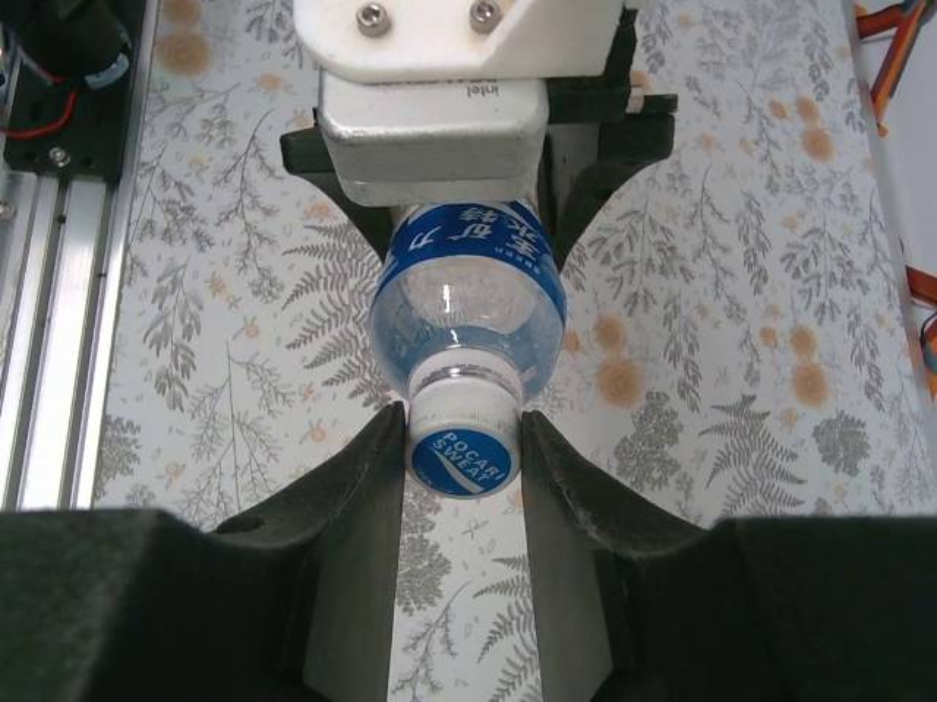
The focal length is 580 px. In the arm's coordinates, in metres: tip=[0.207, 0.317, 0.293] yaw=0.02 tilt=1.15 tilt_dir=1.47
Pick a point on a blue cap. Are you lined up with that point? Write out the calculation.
Blue cap: pixel (464, 443)
Spot straight below the gripper: (464, 422)
Offset right in the image ~ -0.002 m
Offset up in the image ~ -0.007 m
Image right, in the arm's axes = (cos(yaw), sin(yaw)) = (cos(0.02), sin(0.02)) = (1.000, 0.020)
Image up, in the arm's axes = (-sin(yaw), cos(yaw)) = (-0.020, 1.000)
Move = offset right * image right + offset up * image up = -0.002 * (1.000, 0.020) + (-0.007) * (-0.020, 1.000) = (-0.002, -0.007) m
New position = tip + move = (0.207, 0.317) + (-0.002, -0.007) = (0.205, 0.310) m
Length of the move = sqrt((-0.002)**2 + (-0.007)**2) = 0.007 m
Lined up (within 0.02 m)? 0.007 < 0.02, so yes
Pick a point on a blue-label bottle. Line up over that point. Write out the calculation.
Blue-label bottle: pixel (469, 285)
Spot straight below the gripper: (464, 422)
Offset right in the image ~ 0.002 m
Offset up in the image ~ 0.040 m
Image right, in the arm's axes = (cos(yaw), sin(yaw)) = (cos(0.02), sin(0.02)) = (1.000, 0.020)
Image up, in the arm's axes = (-sin(yaw), cos(yaw)) = (-0.020, 1.000)
Move = offset right * image right + offset up * image up = 0.002 * (1.000, 0.020) + 0.040 * (-0.020, 1.000) = (0.001, 0.040) m
New position = tip + move = (0.207, 0.317) + (0.001, 0.040) = (0.208, 0.357) m
Length of the move = sqrt(0.001**2 + 0.040**2) = 0.040 m
Lined up before the move (within 0.02 m)? 0.040 >= 0.02, so no
